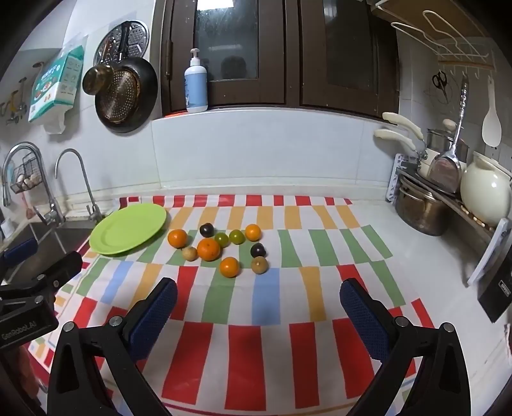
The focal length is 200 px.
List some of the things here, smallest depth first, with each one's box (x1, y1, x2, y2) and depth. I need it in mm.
orange fruit: [219, 257, 239, 278]; 299 mm
orange fruit: [197, 238, 221, 261]; 328 mm
dark purple fruit: [250, 243, 267, 258]; 340 mm
orange fruit: [167, 229, 188, 249]; 354 mm
black frying pan: [95, 21, 158, 133]; 358 mm
green fruit: [214, 232, 229, 248]; 366 mm
green fruit: [229, 229, 245, 244]; 376 mm
orange fruit: [245, 224, 261, 242]; 381 mm
dark purple fruit: [199, 223, 215, 238]; 392 mm
stainless steel pot: [396, 176, 451, 236]; 396 mm
green plate: [90, 204, 167, 255]; 415 mm

